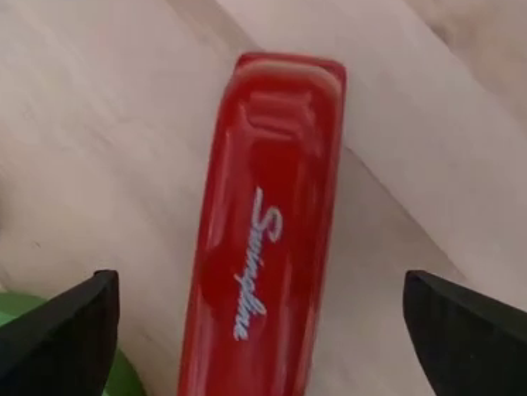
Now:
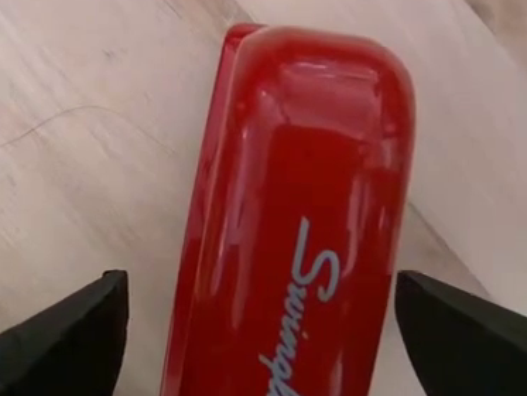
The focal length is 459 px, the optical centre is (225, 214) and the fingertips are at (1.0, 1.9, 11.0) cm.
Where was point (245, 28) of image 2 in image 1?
[249, 57]
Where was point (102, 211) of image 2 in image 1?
[147, 191]
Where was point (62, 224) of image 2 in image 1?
[120, 200]
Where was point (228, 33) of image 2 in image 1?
[239, 58]
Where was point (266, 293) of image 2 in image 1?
[237, 235]
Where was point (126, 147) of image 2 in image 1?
[163, 146]
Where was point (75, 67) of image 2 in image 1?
[129, 87]
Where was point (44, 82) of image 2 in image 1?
[108, 100]
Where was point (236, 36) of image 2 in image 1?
[243, 62]
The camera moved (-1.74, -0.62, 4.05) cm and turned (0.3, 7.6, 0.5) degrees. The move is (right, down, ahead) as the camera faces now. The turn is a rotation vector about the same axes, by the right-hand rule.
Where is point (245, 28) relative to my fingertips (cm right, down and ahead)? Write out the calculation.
In image 1: (249, 57)
Lens distortion: small
With the camera's turn undone = (249, 57) rotated by (-0.3, -7.6, -0.5) degrees = (187, 59)
Disparity in x = 187 - 245 = -58 px
Pixels from centre = 187 - 225 = -38 px
Depth = (focal length * move right - pixels from centre * move ahead) / disparity = (459 * (-1.74) - (-38) * 4.05) / (-58) = (-798.66 - (-153.9)) / (-58) = -644.76 / (-58) = 11.1 cm
Right of the camera = (x - centre x) * depth / focal length = (245 - 225) * 11.1 / 459 = 0.5 cm
Down from the camera = (y - centre y) * depth / focal length = (28 - 214) * 11.1 / 459 = -4.5 cm
Offset = (right, down, depth) - fingertips = (0.5, -4.5, 11.1) - (1.0, 1.9, 11.0) = (-0.5, -6.4, 0.1) cm
Between the fingers? no
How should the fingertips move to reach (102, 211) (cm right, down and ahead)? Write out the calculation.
In image 1: (147, 191)
Lens distortion: small, but there's too little parallax to triangulate reliably
Depth by eye: about 12.9 cm
Right of the camera = (x - centre x) * depth / focal length = (102 - 225) * 12.9 / 459 = -3.5 cm
Down from the camera = (y - centre y) * depth / focal length = (211 - 214) * 12.9 / 459 = -0.1 cm
Offset = (right, down, depth) - fingertips = (-3.5, -0.1, 12.9) - (1.0, 1.9, 11.0) = (-4.5, -2.0, 1.9) cm
Between the fingers? no
